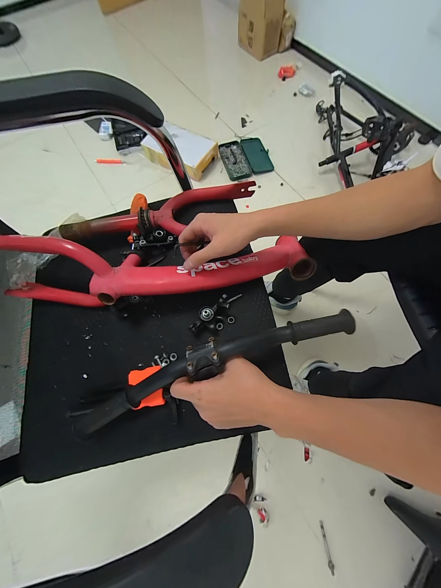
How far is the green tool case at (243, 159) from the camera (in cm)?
106.4
